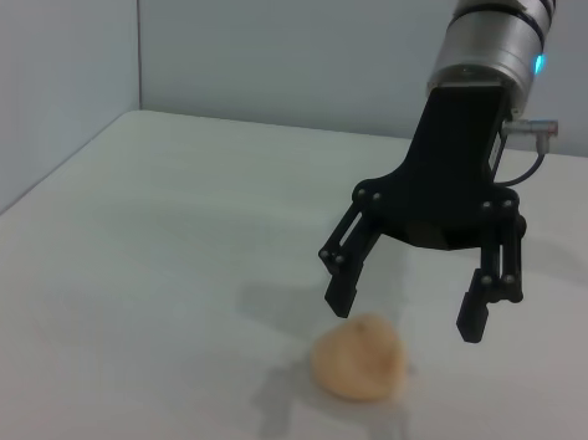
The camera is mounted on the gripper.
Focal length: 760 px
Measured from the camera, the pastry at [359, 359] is 49.6 centimeters away.
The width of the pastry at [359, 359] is 6.4 centimeters.
